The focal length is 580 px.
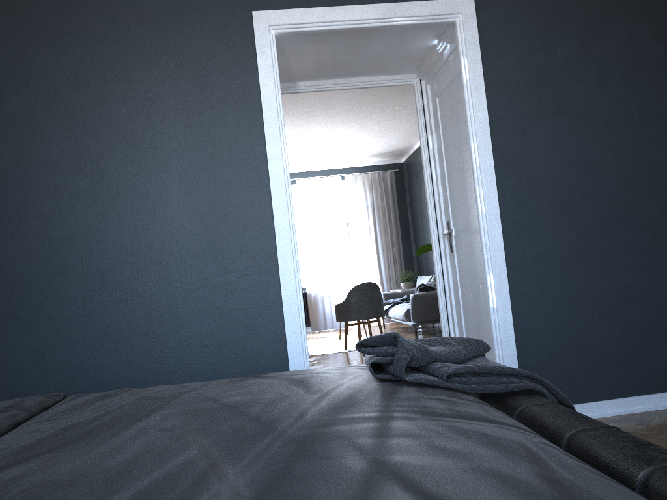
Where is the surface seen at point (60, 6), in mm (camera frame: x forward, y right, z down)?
(2893, -1369, -1265)

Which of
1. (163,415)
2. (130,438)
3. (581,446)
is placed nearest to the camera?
(581,446)

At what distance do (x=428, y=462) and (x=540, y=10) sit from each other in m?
3.04

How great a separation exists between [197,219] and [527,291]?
69.0 inches

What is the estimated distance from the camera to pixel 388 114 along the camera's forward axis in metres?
7.70

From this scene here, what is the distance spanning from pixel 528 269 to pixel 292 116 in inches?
193

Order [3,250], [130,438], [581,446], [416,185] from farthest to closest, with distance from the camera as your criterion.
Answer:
[416,185], [3,250], [130,438], [581,446]

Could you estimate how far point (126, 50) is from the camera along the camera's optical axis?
291cm

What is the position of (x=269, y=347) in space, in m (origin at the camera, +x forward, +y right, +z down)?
(2.91, -0.32, 0.44)

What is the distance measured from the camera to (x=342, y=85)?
3961 millimetres

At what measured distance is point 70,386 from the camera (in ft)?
9.21

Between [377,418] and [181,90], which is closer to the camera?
[377,418]

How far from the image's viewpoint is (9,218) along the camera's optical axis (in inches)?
111

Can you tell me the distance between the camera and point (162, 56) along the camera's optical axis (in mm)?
2929

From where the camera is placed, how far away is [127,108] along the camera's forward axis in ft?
9.51

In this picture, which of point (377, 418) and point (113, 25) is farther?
point (113, 25)

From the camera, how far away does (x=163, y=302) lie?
2.87 meters

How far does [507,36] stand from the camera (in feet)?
10.2

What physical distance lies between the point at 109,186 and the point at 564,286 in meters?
2.40

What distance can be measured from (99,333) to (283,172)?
1.20 m

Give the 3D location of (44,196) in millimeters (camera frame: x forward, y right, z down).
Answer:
(2841, -1421, -306)

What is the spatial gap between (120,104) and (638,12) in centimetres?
282
